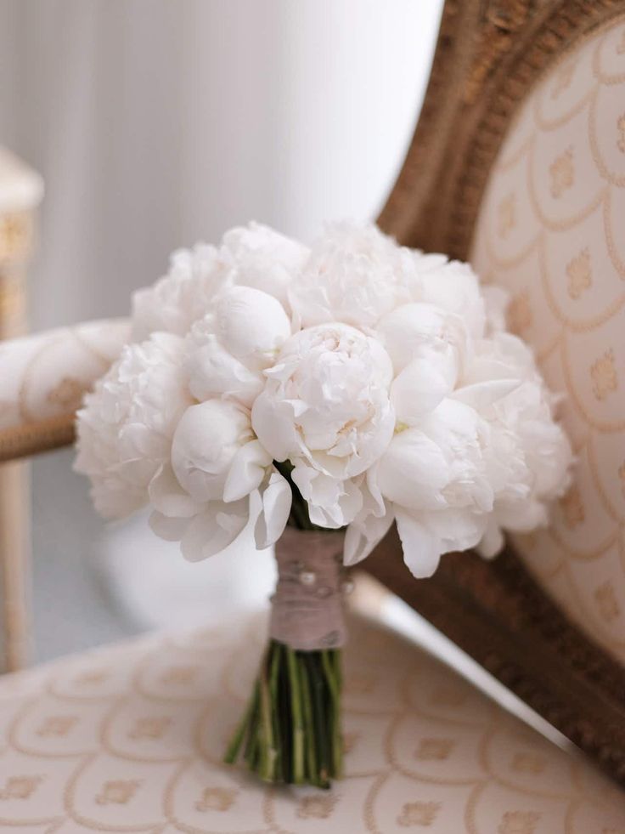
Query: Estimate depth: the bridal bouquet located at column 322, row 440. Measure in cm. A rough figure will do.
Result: Around 81cm.
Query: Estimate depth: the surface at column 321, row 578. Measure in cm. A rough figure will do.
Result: Around 94cm.
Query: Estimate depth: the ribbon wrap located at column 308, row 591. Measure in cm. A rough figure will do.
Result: Around 94cm.
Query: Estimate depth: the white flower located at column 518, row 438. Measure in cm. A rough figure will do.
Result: Around 87cm.
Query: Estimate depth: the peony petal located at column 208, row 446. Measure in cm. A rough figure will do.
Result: Around 82cm.
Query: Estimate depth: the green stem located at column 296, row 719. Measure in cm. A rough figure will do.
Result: Around 94cm.
